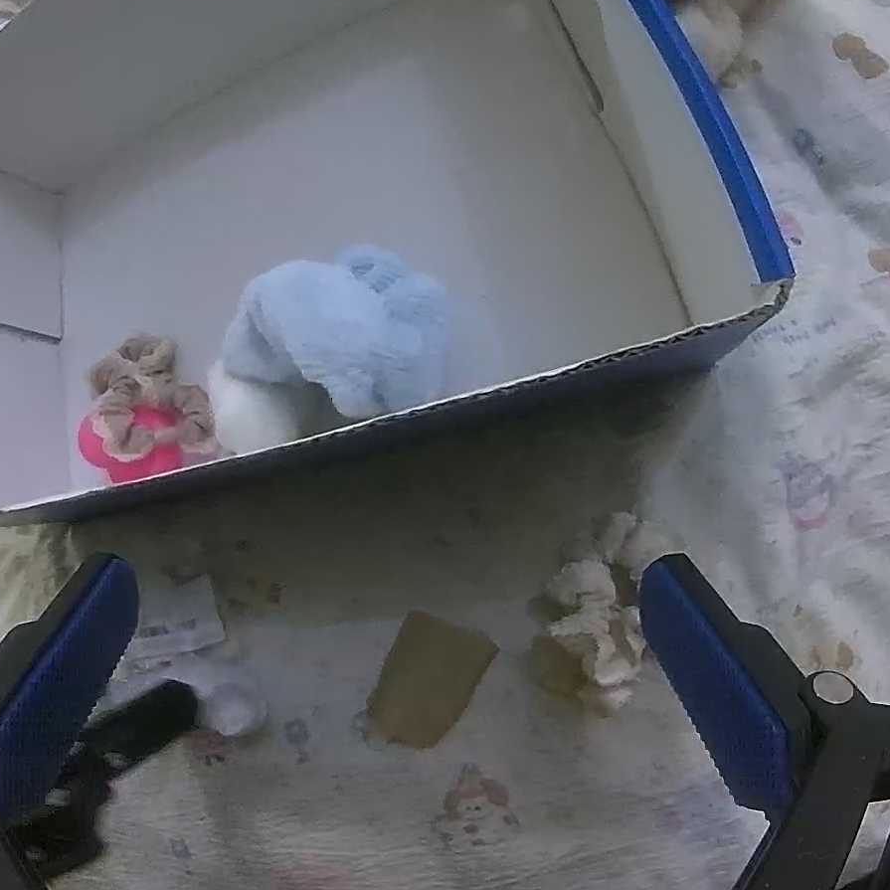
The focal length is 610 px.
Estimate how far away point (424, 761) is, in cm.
18.4
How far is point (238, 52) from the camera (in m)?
0.283
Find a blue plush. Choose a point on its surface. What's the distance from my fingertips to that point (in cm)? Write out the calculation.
Where the fingertips would meet: at (398, 555), depth ≈ 12.9 cm
Blue plush: at (356, 328), depth ≈ 16.9 cm
Forward = object depth - fingertip depth = 16.9 - 12.9 = 4.0 cm
Right of the fingertips ≈ -1.1 cm
Down from the fingertips ≈ -5.3 cm
Total distance = √(forward² + right² + down²) = √(4.0² + (-1.1)² + (-5.3)²) = 6.7 cm
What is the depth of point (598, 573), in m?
0.168
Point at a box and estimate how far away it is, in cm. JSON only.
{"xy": [384, 27], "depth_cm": 27.0}
